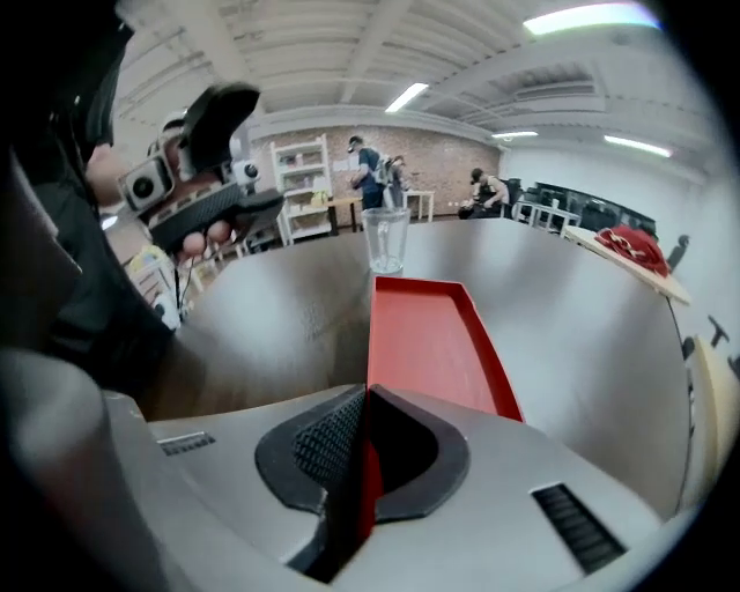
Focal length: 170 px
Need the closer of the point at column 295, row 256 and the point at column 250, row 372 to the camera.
point at column 250, row 372

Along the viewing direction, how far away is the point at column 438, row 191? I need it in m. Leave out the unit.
4.51

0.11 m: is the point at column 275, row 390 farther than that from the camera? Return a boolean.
true

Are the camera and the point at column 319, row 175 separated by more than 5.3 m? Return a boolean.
false

